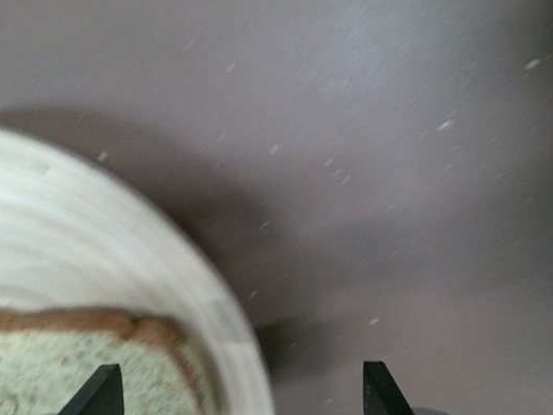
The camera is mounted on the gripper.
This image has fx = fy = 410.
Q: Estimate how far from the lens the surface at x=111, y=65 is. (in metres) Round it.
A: 0.20 metres
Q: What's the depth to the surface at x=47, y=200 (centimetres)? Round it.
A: 17 centimetres
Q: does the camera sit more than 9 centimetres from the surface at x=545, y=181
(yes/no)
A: yes
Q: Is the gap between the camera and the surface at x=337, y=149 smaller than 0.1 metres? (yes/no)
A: no
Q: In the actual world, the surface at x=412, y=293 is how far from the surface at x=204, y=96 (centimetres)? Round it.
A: 15 centimetres
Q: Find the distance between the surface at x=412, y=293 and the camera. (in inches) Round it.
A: 9 inches
